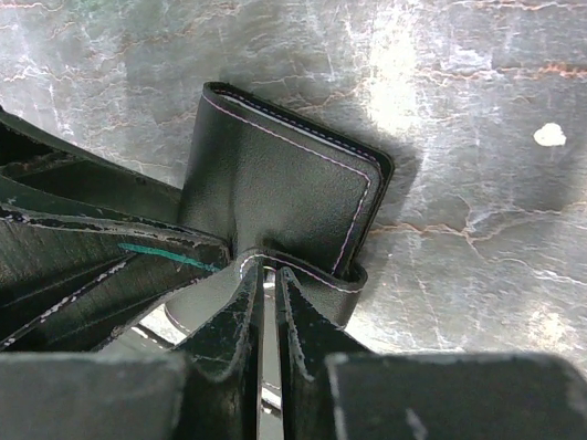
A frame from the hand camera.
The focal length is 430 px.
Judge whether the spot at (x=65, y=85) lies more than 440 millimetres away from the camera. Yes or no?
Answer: no
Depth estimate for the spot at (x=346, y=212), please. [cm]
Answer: 13.8 centimetres
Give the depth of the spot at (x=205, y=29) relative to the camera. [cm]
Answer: 16.3 centimetres
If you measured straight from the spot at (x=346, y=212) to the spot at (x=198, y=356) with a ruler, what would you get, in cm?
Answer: 7.6 centimetres
